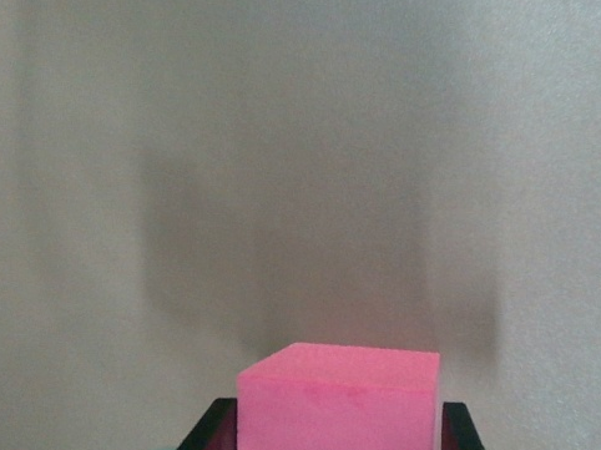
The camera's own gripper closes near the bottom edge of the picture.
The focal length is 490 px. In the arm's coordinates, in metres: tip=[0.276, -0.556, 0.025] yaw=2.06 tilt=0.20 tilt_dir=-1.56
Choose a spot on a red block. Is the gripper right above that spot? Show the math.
Red block: at (338, 449)
Going straight down, the gripper lands at: (340, 437)
Offset right in the picture ≈ 0.005 m
Offset up in the picture ≈ 0.004 m
Picture right, in the arm's axes = (cos(yaw), sin(yaw)) = (cos(2.06), sin(2.06)) = (-0.470, 0.883)
Picture up, in the arm's axes = (-sin(yaw), cos(yaw)) = (-0.883, -0.470)
Move = offset right × picture right + offset up × picture up = 0.005 × (-0.470, 0.883) + 0.004 × (-0.883, -0.470) = (-0.006, 0.003) m
Target = tip + move = (0.276, -0.556) + (-0.006, 0.003) = (0.270, -0.553) m
Length of the move = √((-0.006)² + 0.003²) = 0.007 m
Lined up (within 0.02 m)? 0.007 < 0.02, so yes
